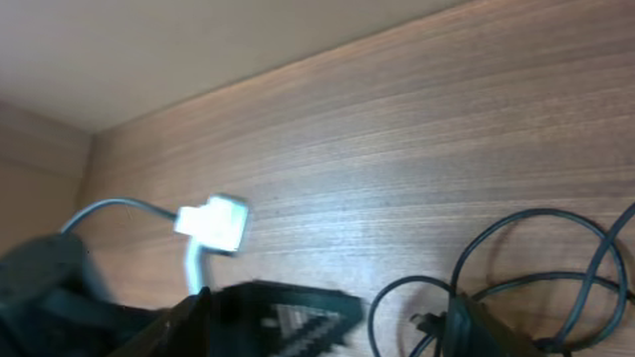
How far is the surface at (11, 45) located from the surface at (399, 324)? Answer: 70.5 centimetres
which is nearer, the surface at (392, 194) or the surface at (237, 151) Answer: the surface at (392, 194)
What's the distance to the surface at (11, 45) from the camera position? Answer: 67.6 centimetres
